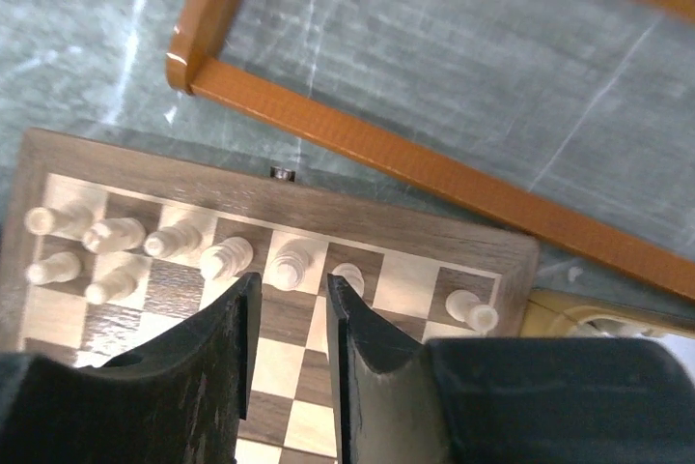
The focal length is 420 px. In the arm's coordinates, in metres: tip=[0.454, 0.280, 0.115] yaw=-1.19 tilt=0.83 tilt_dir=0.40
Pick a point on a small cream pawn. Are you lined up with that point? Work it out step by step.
Small cream pawn: pixel (59, 268)
Where the gripper would land if lowered vertically: (302, 260)
Error right in the image ≈ -0.125 m
Error up in the image ≈ -0.003 m
Image right, in the arm's axes = (cos(yaw), sin(yaw)) = (cos(-1.19), sin(-1.19)) = (0.372, -0.928)
Image up, in the arm's axes = (-sin(yaw), cos(yaw)) = (0.928, 0.372)
Move = error right * image right + error up * image up = -0.125 * (0.372, -0.928) + (-0.003) * (0.928, 0.372) = (-0.049, 0.115) m
Target = tip + move = (0.454, 0.280) + (-0.049, 0.115) = (0.405, 0.395) m
Distance to move = sqrt((-0.049)^2 + 0.115^2) = 0.125 m
Lined up (within 0.02 m)? 0.125 >= 0.02, so no
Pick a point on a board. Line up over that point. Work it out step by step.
Board: pixel (423, 255)
Where the gripper would land if lowered vertically: (302, 260)
Error right in the image ≈ 0.065 m
Error up in the image ≈ 0.002 m
Image right, in the arm's axes = (cos(yaw), sin(yaw)) = (cos(-1.19), sin(-1.19)) = (0.372, -0.928)
Image up, in the arm's axes = (-sin(yaw), cos(yaw)) = (0.928, 0.372)
Move = error right * image right + error up * image up = 0.065 * (0.372, -0.928) + 0.002 * (0.928, 0.372) = (0.026, -0.060) m
Target = tip + move = (0.454, 0.280) + (0.026, -0.060) = (0.480, 0.220) m
Distance to move = sqrt(0.026^2 + (-0.060)^2) = 0.065 m
Lined up before moving (within 0.02 m)? 0.065 >= 0.02, so no
